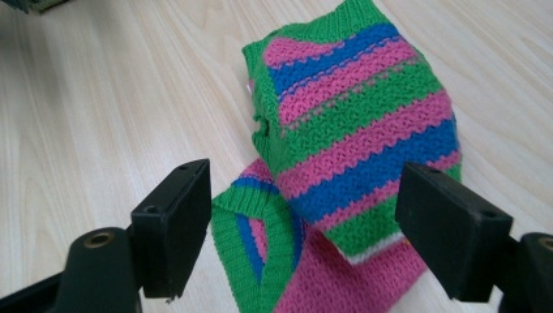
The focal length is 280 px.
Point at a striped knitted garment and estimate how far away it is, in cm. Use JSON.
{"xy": [354, 116], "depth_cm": 12.2}
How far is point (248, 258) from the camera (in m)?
0.17
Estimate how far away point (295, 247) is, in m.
0.15
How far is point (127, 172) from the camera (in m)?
0.20
